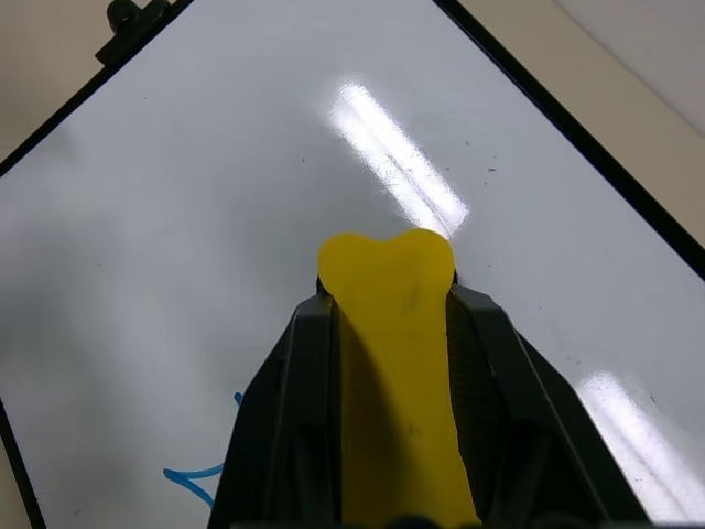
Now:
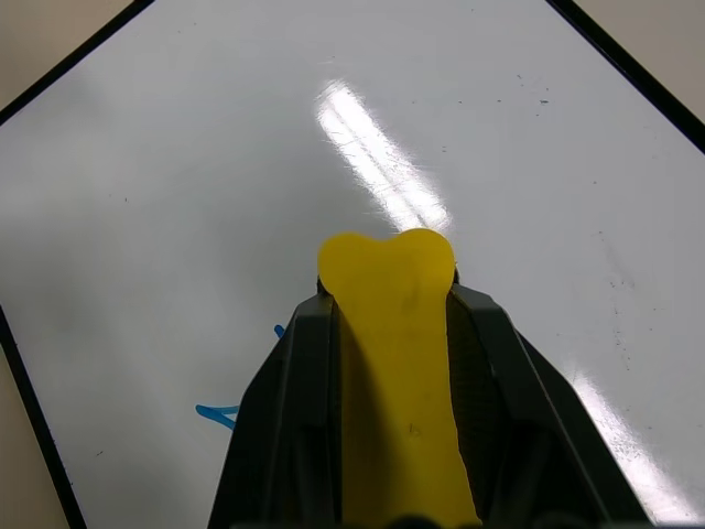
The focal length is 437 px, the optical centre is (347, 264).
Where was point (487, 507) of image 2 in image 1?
on the gripper
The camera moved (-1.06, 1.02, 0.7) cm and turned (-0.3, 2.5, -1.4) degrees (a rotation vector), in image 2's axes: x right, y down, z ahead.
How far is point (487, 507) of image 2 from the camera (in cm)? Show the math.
Match in image 1: it moves with the camera, so can't triangulate
Estimated depth: about 6.8 cm
